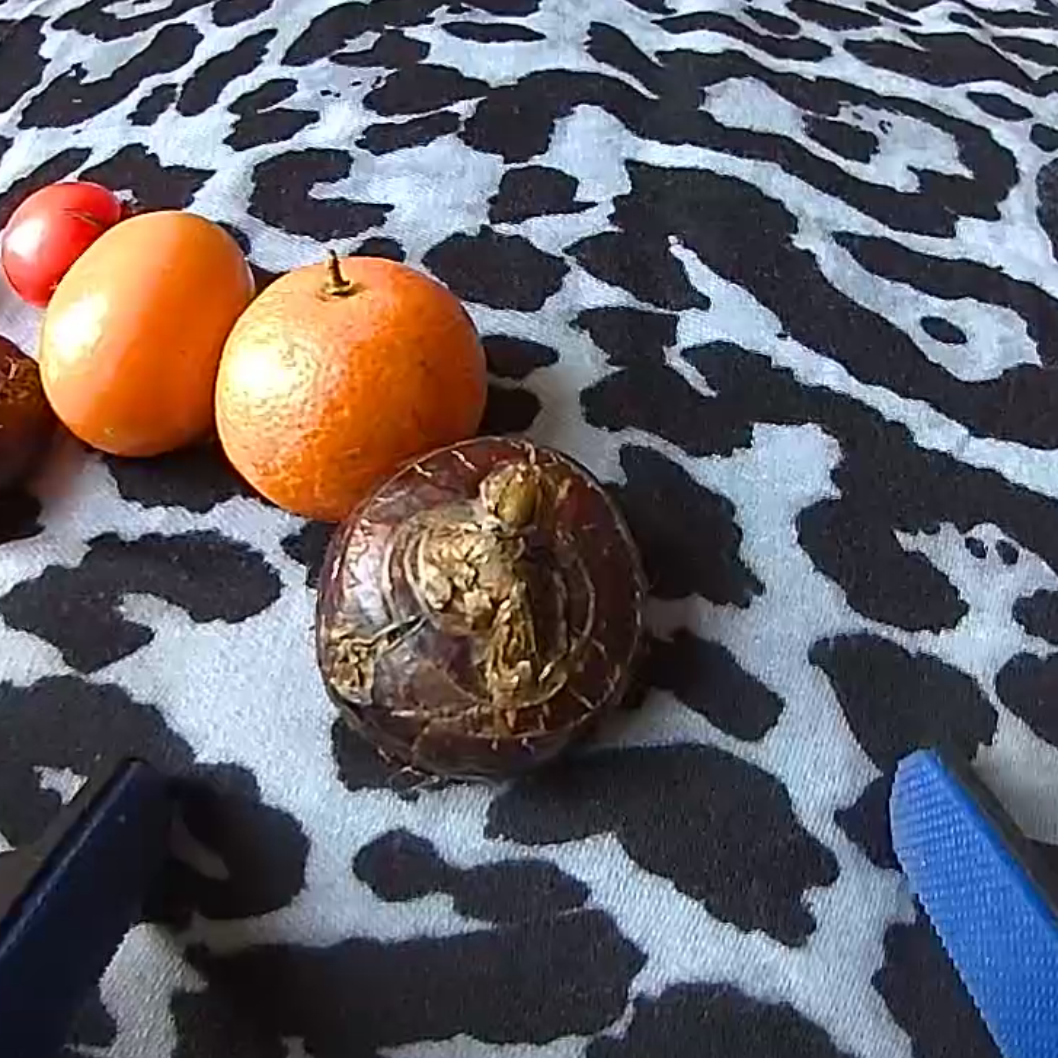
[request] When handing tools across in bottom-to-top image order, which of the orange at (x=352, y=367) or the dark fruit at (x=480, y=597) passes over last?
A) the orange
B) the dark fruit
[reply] A
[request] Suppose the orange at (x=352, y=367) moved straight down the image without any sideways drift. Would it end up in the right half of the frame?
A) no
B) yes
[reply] A
